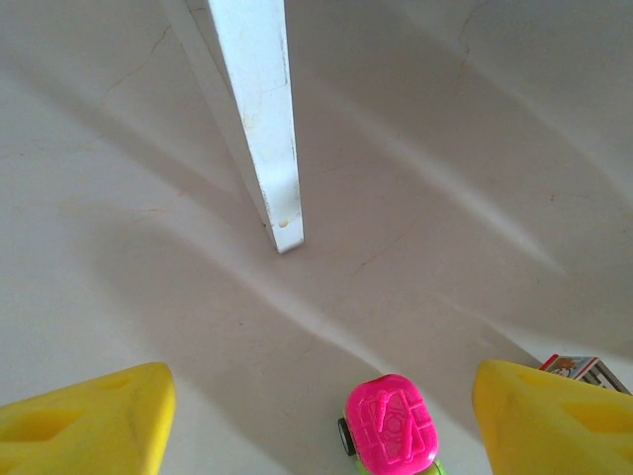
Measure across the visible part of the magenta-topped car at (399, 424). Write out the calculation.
Real size ~ 2.6 cm
Edge pixels: (353, 441), (429, 414)
Apparent size = sqrt((429 - 353)**2 + (441 - 414)**2) = 81 px
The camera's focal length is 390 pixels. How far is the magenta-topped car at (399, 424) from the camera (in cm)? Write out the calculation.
Distance = focal length * real size / apparent size = 390 * 2.6 / 81 = 12.5 cm
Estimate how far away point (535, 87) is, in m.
0.203
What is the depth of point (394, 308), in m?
0.164
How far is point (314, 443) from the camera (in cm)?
14.7
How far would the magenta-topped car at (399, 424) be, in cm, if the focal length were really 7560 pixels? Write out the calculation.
Distance = focal length * real size / apparent size = 7560 * 2.6 / 81 = 242.7 cm
